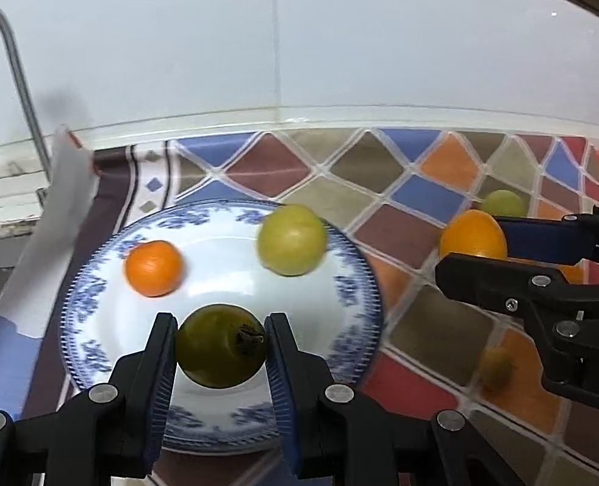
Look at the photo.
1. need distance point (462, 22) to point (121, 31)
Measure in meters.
0.376 meters
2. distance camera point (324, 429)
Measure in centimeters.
7.6 centimeters
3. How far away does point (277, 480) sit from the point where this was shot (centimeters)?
16.8 centimeters
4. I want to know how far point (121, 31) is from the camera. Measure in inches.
11.3 inches
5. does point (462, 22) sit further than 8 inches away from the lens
yes
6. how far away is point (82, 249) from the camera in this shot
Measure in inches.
11.2 inches
